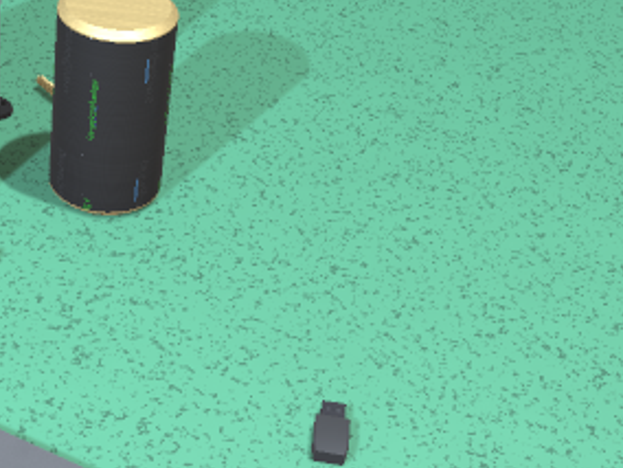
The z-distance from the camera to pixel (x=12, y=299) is 29.7 in.
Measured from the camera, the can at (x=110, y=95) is 30.3 in away.
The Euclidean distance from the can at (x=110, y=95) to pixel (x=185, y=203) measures 3.9 in.
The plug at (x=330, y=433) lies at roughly 27.6 in from the camera.
